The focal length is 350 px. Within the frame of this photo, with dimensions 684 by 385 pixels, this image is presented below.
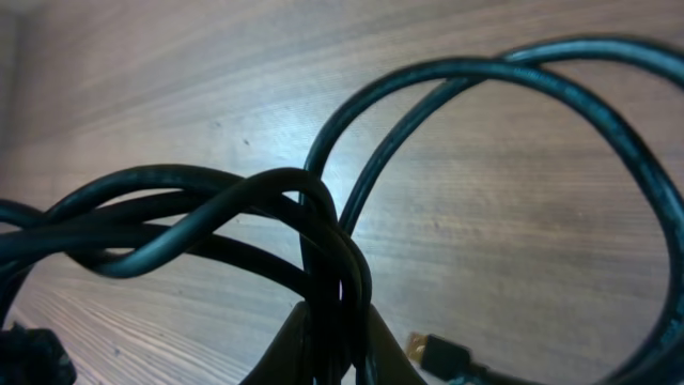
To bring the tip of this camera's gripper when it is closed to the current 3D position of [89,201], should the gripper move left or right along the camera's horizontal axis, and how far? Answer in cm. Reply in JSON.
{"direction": "left", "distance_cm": 5.3}

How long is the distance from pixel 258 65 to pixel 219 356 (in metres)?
0.276

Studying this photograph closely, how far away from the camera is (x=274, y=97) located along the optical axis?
317mm

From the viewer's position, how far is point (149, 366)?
0.372 m

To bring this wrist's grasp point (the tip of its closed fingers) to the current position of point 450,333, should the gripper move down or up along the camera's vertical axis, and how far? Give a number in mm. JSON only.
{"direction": "down", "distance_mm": 55}

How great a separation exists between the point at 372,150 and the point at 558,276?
0.467 ft

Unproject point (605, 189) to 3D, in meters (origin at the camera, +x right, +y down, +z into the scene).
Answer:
(0.144, -0.001, 0.186)

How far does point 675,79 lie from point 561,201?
8.0 cm

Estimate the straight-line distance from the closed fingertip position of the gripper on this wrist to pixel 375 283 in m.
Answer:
0.158

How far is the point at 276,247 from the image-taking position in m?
0.297

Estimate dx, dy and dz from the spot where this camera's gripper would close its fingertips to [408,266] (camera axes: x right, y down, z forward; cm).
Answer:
(4.8, 1.6, 14.2)

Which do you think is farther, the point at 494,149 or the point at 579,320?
the point at 494,149

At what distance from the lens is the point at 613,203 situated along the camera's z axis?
0.601ft

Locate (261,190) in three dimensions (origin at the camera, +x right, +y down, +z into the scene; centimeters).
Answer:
(-1.6, 0.0, 7.0)

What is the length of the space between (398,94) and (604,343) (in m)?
0.193

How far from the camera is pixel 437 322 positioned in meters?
0.223

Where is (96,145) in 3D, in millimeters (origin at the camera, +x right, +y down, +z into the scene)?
(-339, -64, 482)

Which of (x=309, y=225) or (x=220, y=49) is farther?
(x=220, y=49)

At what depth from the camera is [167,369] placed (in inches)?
14.00

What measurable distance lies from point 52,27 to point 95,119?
10.79 inches

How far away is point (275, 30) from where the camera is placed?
1.070 feet

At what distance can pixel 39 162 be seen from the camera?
0.582m

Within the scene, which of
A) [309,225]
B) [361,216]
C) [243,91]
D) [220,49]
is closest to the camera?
[309,225]

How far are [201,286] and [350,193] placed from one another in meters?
0.187

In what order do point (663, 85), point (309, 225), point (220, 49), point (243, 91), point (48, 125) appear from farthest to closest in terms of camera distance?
point (48, 125)
point (220, 49)
point (243, 91)
point (663, 85)
point (309, 225)

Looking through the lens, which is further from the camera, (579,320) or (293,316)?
(579,320)

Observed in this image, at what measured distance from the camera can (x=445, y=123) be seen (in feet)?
0.767
